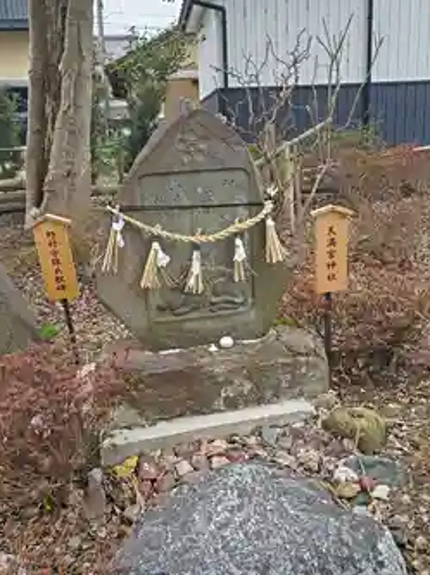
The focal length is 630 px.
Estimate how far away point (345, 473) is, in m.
2.89
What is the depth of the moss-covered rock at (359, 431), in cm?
320.5
